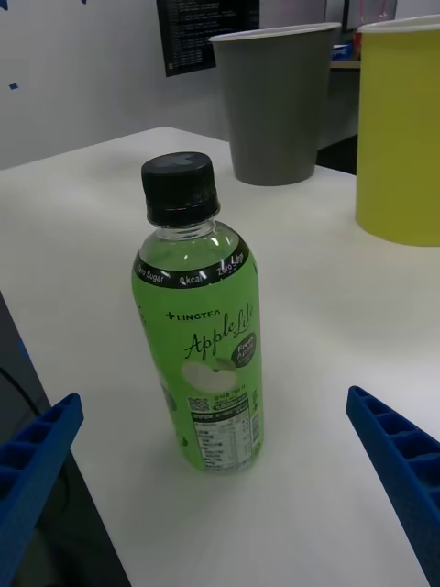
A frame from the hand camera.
Measured side to side, is the bottle larger than 37 millimetres?
Answer:
Yes.
